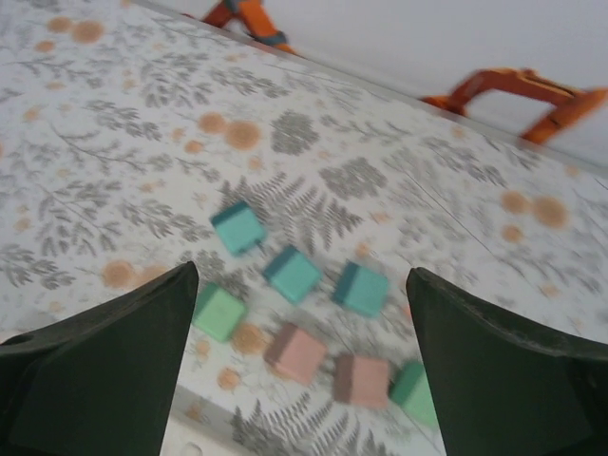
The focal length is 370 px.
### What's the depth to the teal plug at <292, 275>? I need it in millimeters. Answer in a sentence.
From the lens, the teal plug at <292, 275> is about 355 millimeters away.

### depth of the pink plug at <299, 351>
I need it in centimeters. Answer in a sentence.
The estimated depth of the pink plug at <299, 351> from the camera is 33.2 centimeters.

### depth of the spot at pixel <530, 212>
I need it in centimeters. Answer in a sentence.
Seen from the camera, the spot at pixel <530, 212> lies at a depth of 41.7 centimeters.

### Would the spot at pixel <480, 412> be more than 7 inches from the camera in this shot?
No

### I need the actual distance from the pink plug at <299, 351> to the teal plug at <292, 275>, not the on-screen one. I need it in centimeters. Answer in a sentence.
The segment joining the pink plug at <299, 351> and the teal plug at <292, 275> has a length of 7.0 centimeters.

